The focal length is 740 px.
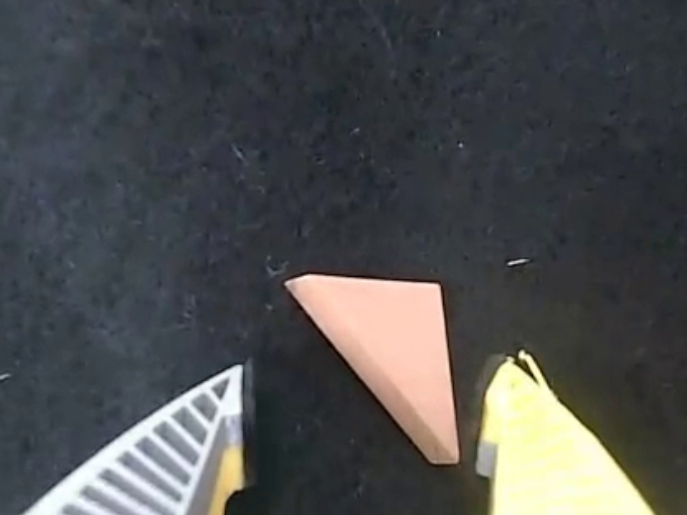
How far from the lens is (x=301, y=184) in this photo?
0.166 metres

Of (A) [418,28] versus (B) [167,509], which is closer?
(B) [167,509]

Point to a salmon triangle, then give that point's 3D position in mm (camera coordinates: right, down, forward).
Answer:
(383, 344), at (9, 19, 163)

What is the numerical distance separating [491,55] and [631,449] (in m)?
0.092

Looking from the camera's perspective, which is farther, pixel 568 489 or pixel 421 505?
pixel 421 505

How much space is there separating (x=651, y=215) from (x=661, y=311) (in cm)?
2.1

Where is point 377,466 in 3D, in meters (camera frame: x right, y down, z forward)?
(0.007, 0.046, 0.162)

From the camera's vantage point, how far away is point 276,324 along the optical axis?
0.536ft

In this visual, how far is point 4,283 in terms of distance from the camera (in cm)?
16.1

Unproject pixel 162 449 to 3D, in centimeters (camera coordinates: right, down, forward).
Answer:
(-2.7, 2.9, 10.9)

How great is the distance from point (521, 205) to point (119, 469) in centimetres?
10.5

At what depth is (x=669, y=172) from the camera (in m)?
0.171

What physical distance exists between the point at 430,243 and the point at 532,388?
4.7 centimetres

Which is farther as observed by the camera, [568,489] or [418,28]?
[418,28]

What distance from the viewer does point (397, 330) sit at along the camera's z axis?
0.163 meters

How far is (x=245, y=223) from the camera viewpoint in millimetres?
165

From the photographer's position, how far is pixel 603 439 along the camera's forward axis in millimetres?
165

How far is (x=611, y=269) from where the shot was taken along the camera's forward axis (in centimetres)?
16.9
